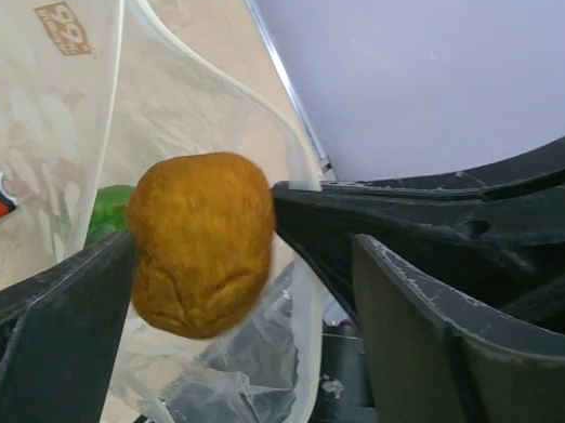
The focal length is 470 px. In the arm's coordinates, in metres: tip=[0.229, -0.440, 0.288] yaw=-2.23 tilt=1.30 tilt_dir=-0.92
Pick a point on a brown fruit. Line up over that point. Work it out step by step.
Brown fruit: at (200, 214)
Spot straight below the gripper: (237, 243)
Error right in the image ≈ -0.012 m
Error up in the image ≈ 0.009 m
Image right, in the arm's axes = (cos(yaw), sin(yaw)) = (cos(-2.23), sin(-2.23)) = (-0.612, -0.790)
Image up, in the arm's axes = (-sin(yaw), cos(yaw)) = (0.790, -0.612)
Move = error right × image right + error up × image up = -0.012 × (-0.612, -0.790) + 0.009 × (0.790, -0.612) = (0.014, 0.004) m
New position = tip + move = (0.229, -0.440) + (0.014, 0.004) = (0.243, -0.436) m
Distance to move = √(0.014² + 0.004²) = 0.015 m
Lined up already (within 0.02 m)? 0.015 < 0.02, so yes
